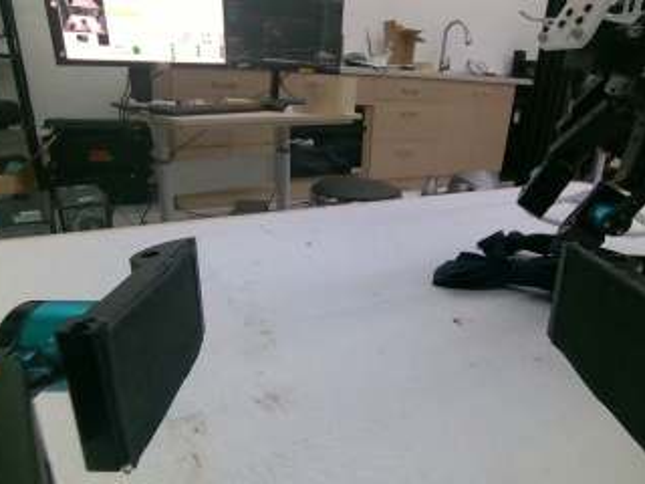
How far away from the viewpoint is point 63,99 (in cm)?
256.3

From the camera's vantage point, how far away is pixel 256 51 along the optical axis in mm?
1832

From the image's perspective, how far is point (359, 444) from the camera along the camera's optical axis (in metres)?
0.171

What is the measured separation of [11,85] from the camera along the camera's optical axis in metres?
2.513

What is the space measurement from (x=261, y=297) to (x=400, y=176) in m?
2.802

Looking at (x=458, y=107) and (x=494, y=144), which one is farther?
(x=494, y=144)

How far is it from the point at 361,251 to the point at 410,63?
2925 mm

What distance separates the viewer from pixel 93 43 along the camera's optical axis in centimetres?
142.0

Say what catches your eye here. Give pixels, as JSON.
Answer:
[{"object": "bow tie", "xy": [510, 273]}]

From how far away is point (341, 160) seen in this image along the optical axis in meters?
2.900

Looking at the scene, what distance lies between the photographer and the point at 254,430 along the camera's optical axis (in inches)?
6.95

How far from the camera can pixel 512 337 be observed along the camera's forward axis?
9.73 inches

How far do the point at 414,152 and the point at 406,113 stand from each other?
269 millimetres

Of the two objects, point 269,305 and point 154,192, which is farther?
point 154,192

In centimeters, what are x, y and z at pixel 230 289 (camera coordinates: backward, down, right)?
(-29.3, 3.2, -6.1)

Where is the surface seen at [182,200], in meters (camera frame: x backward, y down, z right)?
(-2.564, -0.241, -0.816)

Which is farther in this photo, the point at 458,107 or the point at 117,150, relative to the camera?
the point at 458,107

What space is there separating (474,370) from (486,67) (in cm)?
354.9
